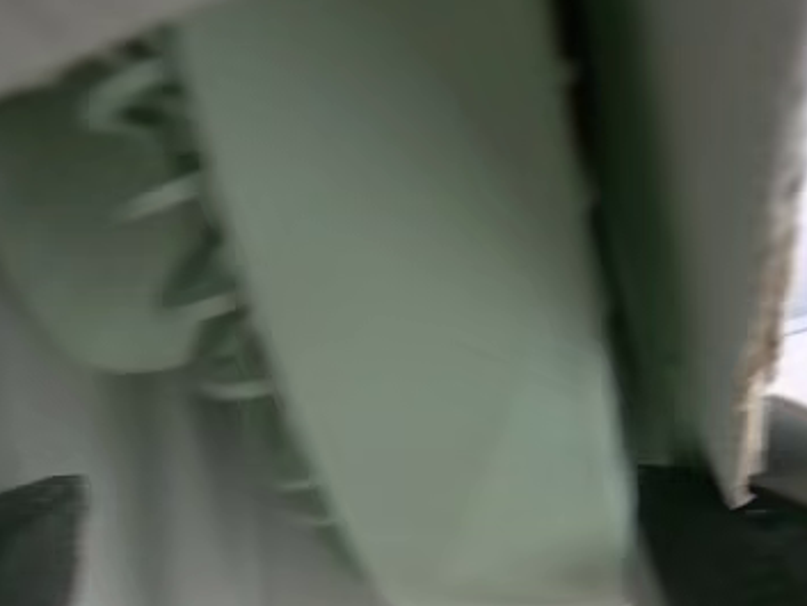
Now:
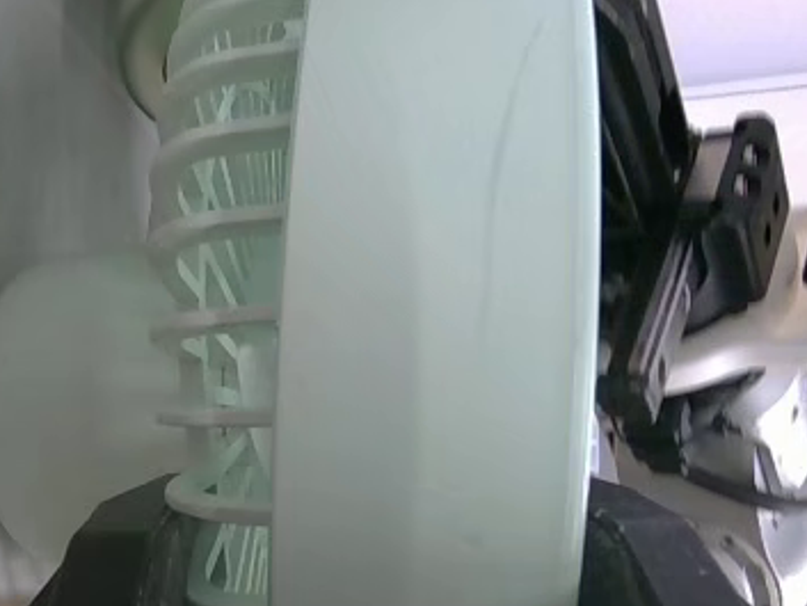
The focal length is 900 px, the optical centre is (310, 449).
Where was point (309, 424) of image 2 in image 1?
moved
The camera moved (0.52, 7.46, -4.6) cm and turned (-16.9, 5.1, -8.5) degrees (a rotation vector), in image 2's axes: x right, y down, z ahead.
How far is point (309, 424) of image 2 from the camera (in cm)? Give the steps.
Same point in image 1: it moved, so can't triangulate
Depth by eye ≈ 6.8 cm
